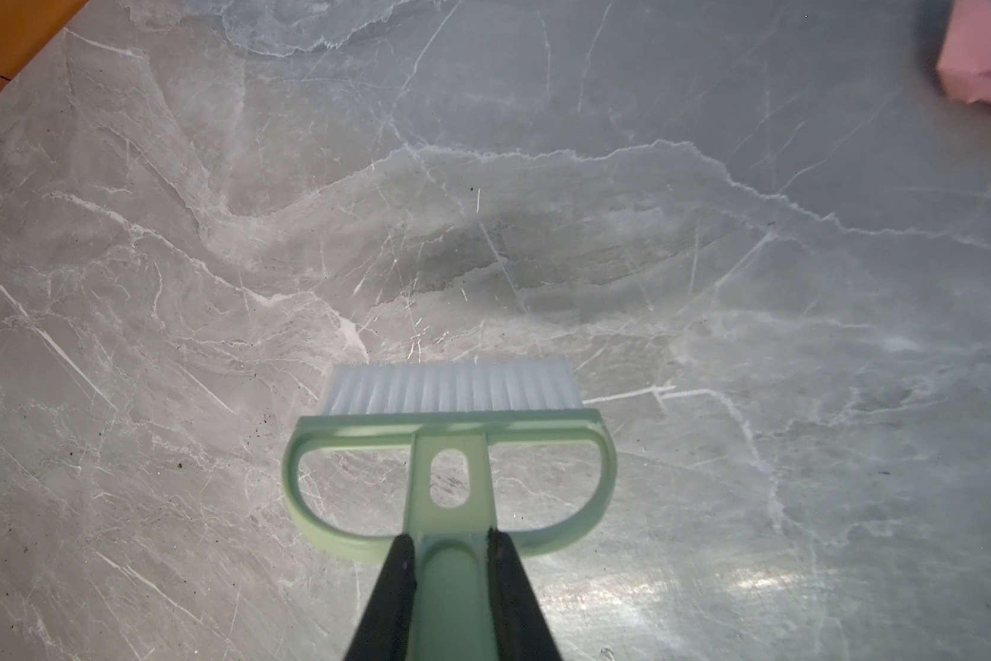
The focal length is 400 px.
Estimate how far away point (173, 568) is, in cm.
29.8
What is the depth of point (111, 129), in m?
0.330
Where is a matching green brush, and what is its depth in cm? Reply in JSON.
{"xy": [451, 630], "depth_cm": 6.6}
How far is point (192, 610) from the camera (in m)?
0.291
